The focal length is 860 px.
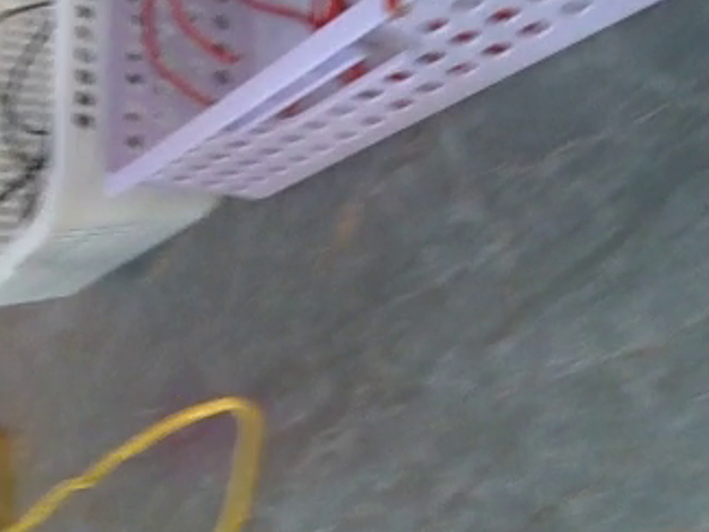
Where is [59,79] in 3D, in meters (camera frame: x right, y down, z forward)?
(-0.124, -0.078, 0.356)

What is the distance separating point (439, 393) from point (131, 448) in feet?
0.805

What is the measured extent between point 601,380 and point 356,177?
14.5cm

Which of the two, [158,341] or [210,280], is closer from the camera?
[210,280]

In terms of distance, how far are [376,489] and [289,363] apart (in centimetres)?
8.0

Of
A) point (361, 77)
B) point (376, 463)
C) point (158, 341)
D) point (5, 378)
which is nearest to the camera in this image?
point (361, 77)

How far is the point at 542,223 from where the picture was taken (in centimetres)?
28.7

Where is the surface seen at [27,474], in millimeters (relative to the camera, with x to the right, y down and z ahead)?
(-244, 155, 609)

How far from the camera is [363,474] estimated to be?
334mm

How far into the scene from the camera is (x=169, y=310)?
474 millimetres

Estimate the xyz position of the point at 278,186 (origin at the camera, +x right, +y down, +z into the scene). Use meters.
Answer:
(-0.035, -0.036, 0.392)

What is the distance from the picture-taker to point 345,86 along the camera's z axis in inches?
11.51

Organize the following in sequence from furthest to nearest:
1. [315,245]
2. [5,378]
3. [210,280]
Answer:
[5,378] → [210,280] → [315,245]

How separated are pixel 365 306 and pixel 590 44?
12.9 centimetres

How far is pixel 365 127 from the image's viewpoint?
329 millimetres

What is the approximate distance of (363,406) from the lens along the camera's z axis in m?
0.339

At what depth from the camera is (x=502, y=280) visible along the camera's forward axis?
29.7 centimetres

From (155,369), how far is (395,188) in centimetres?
20.5

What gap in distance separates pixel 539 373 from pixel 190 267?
0.777ft

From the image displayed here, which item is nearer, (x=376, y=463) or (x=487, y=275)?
(x=487, y=275)

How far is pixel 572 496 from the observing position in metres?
0.262

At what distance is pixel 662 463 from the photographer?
242 mm
